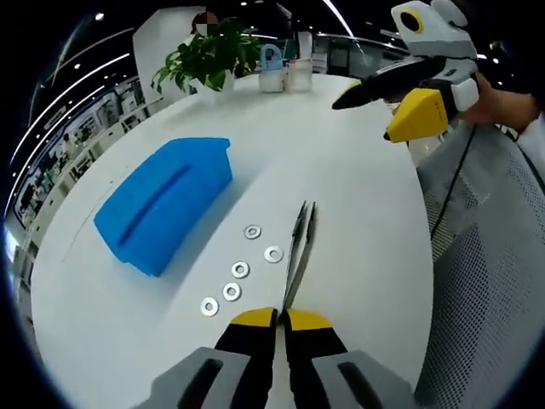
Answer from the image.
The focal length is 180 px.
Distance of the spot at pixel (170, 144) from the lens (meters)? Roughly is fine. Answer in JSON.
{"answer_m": 0.21}

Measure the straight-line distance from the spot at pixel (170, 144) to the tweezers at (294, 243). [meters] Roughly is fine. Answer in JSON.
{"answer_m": 0.23}

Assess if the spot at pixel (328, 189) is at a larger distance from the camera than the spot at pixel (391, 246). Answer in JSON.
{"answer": true}

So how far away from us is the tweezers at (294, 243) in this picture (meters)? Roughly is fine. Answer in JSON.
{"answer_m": 0.16}

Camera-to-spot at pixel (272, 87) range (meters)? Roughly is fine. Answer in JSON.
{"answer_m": 0.52}

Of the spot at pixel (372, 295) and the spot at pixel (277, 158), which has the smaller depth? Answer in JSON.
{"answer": "spot at pixel (372, 295)"}

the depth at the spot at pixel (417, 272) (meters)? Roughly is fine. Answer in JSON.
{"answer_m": 0.13}

